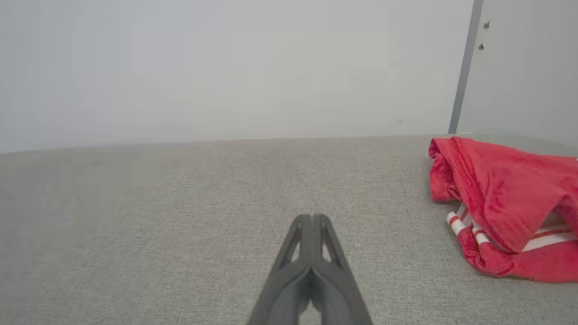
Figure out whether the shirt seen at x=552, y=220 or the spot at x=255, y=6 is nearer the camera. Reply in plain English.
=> In the depth comparison of the spot at x=255, y=6 and the shirt seen at x=552, y=220, the closer one is the shirt seen at x=552, y=220.
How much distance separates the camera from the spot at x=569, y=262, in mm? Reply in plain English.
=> The distance from the camera to the spot at x=569, y=262 is 190 mm.
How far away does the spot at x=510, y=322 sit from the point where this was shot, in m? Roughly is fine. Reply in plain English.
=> In camera coordinates, the spot at x=510, y=322 has a depth of 0.18 m.
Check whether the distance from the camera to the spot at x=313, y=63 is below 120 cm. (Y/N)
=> Y
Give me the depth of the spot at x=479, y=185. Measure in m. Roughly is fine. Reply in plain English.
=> The distance between the lens and the spot at x=479, y=185 is 0.24 m.
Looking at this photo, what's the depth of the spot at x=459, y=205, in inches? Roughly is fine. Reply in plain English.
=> The camera sees the spot at x=459, y=205 at a depth of 11 in.
